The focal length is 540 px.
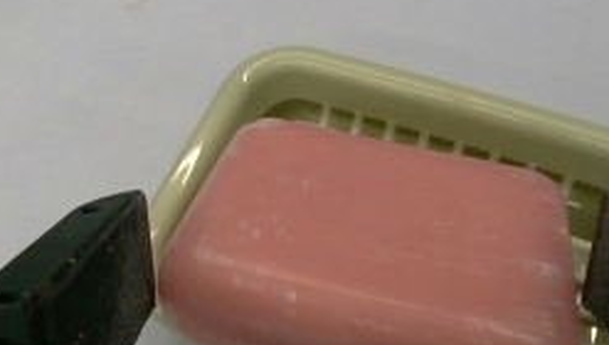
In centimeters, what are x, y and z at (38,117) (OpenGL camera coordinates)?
(-9.5, 2.0, -19.5)

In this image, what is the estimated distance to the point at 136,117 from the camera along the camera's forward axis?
0.623ft

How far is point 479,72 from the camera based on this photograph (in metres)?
0.18

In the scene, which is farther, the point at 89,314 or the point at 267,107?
the point at 267,107

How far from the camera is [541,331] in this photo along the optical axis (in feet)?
0.30

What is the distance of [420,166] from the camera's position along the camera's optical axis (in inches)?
4.57

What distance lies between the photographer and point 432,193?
0.366 ft

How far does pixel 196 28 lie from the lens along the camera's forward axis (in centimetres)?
20.7

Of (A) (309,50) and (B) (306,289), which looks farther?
(A) (309,50)

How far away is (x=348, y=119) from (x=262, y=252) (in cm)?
6.4

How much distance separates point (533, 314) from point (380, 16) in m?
0.13

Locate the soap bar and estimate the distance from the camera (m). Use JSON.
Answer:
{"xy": [376, 267], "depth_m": 0.102}

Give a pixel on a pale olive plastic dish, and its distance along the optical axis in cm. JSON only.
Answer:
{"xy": [592, 146], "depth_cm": 12.9}

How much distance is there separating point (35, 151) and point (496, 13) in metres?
0.17

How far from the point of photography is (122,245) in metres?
0.08

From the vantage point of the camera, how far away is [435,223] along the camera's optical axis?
4.23 inches

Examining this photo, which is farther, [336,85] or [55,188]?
[55,188]

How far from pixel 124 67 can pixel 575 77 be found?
0.520 feet

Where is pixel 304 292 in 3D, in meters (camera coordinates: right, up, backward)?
(0.000, -0.023, -0.101)
